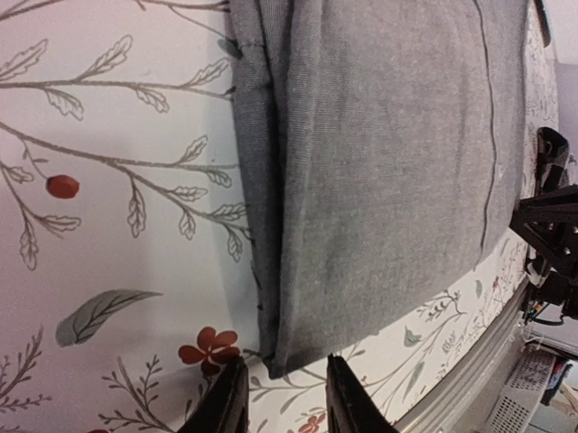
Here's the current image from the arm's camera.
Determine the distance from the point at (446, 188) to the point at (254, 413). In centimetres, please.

13.8 centimetres.

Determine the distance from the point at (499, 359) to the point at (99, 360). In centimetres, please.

52.4 centimetres.

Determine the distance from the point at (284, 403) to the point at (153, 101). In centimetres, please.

11.8 centimetres.

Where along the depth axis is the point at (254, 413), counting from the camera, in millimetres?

101 millimetres.

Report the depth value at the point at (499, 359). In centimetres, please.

36.5 centimetres.

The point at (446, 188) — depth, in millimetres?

144 millimetres.

